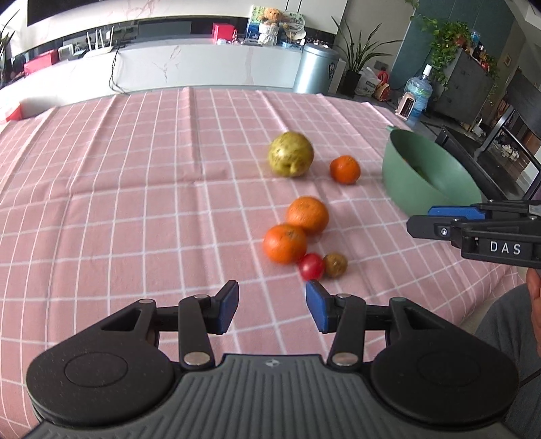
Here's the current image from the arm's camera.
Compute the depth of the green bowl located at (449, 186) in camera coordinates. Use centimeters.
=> 39.8 cm.
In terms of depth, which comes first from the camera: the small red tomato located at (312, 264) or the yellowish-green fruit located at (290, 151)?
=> The small red tomato.
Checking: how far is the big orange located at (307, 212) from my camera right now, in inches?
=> 10.7 in.
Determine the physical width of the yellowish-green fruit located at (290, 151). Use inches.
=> 2.4 in.
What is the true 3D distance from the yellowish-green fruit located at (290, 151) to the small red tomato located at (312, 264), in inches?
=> 5.9 in.
